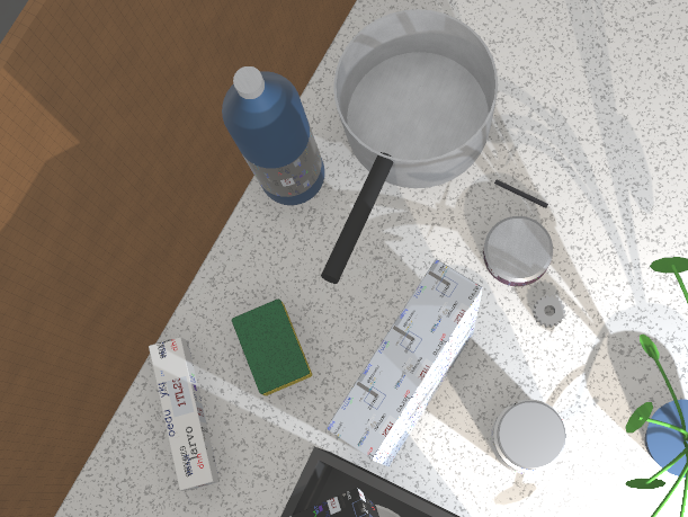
(1) The gear at [552, 304] is how far from the camera? Give it in meters. Answer in JSON.
Solution: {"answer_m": 1.23}
(2) The bottle at [274, 135] is how far from the camera? Give it in meters. Answer in JSON.
Solution: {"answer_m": 1.07}
(3) The can at [518, 251] is how far from the camera? Give it in meters. Answer in JSON.
Solution: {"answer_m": 1.22}
(4) The pot at [411, 108] is how far from the camera? Give it in meters. Answer in JSON.
Solution: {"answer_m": 1.31}
(5) Pixel [649, 249] is how far from the camera? Give it in meters. Answer in JSON.
Solution: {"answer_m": 1.24}
(6) Pixel [394, 14] is how far from the camera? Give it in meters. Answer in JSON.
Solution: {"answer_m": 1.23}
(7) Need depth of pixel [347, 59] from the camera. Give it in meters. Answer in JSON.
Solution: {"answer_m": 1.24}
(8) how much further is pixel [217, 124] than pixel [411, 104] from the cam
Give it in meters. Answer in JSON.
Solution: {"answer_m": 0.58}
